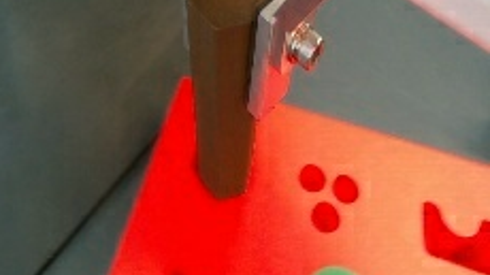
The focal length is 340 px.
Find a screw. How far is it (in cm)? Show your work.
Location: (305, 45)
Opposite edges: (288, 36), (321, 55)
Size in the image = √((321 − 288)² + (55 − 36)²) = 38 px
Physical size ≈ 1.2 cm
Depth = focal length × physical size / size in the image = 340 × 1.2 / 38 = 10.7 cm
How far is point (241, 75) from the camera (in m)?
0.132
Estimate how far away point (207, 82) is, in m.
0.137
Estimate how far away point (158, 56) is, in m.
0.271
